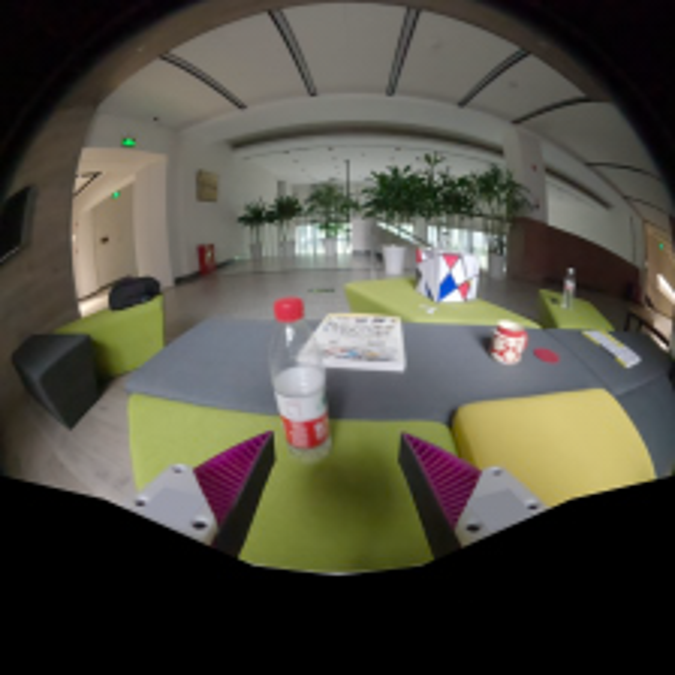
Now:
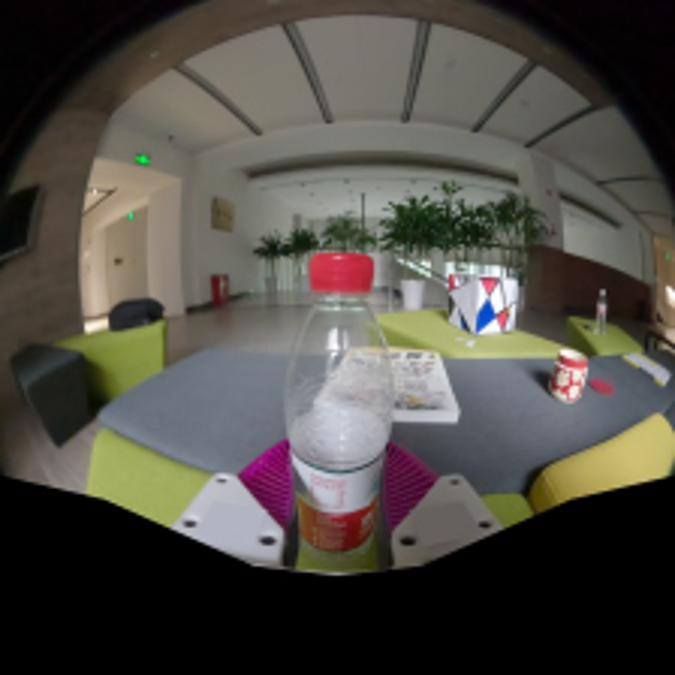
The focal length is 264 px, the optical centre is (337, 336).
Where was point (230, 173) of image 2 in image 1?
[214, 145]
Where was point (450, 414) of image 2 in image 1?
[398, 365]
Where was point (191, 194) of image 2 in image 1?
[176, 169]
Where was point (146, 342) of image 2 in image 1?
[146, 317]
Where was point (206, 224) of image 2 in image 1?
[191, 197]
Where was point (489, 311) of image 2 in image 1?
[450, 283]
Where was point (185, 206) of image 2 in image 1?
[170, 181]
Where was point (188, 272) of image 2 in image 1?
[175, 245]
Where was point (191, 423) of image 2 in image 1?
[208, 378]
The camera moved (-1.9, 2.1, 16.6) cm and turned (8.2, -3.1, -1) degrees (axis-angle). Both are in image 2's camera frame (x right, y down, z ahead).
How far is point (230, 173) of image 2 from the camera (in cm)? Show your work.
Match in image 1: (214, 145)
Lens distortion: too large to triangulate
Estimated depth ~ 460.7 cm
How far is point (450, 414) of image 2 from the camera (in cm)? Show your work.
Match in image 1: (398, 365)
Lens distortion: too large to triangulate
Estimated depth ~ 38.2 cm
